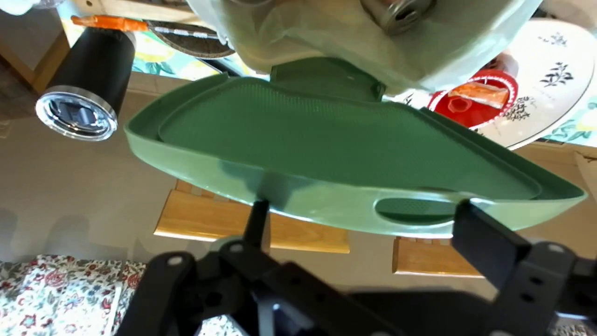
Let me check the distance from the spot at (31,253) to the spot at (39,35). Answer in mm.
Around 815 millimeters
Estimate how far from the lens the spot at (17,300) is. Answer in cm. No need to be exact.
Around 102 centimeters
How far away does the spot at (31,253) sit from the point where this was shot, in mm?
Around 1145 millimeters
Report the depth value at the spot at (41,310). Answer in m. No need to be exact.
Around 1.03 meters
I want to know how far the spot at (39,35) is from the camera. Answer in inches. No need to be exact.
Around 51 inches
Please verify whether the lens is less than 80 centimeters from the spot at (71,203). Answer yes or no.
No
